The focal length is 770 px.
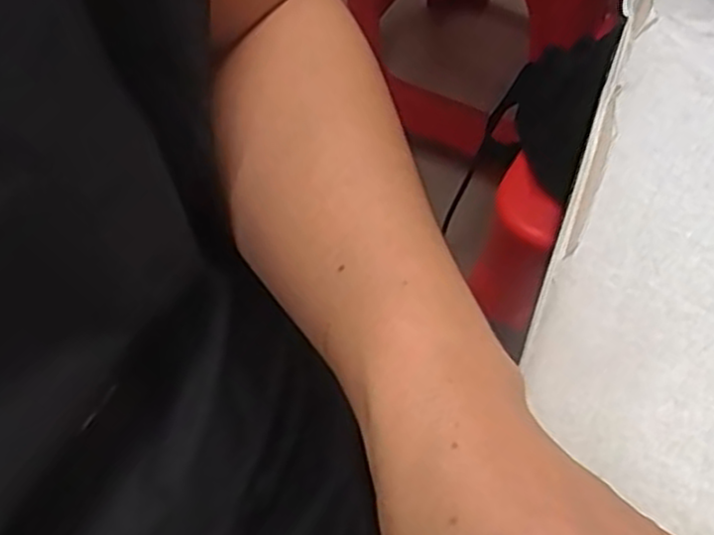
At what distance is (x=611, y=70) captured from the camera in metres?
0.285

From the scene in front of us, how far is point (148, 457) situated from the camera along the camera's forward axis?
9.86 inches

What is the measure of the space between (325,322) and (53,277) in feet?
0.223

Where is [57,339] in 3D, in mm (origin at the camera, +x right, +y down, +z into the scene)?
(-68, 18, 197)

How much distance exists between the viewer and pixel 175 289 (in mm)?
228

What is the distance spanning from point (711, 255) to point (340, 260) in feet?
0.392

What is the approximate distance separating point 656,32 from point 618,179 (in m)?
0.074

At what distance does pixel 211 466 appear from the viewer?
272mm

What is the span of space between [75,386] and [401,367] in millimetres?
81

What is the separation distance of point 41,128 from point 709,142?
0.690ft

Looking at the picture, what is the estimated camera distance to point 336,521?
0.293m

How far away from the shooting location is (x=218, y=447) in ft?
0.903

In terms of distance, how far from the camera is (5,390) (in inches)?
7.45

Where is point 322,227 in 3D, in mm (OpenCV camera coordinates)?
(-9, -11, 232)

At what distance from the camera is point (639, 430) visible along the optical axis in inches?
8.27

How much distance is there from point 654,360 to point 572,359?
1.00 inches

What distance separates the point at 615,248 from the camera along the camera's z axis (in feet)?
0.793

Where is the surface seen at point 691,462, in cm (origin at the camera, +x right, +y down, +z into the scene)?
(9.5, 5.5, 20.3)
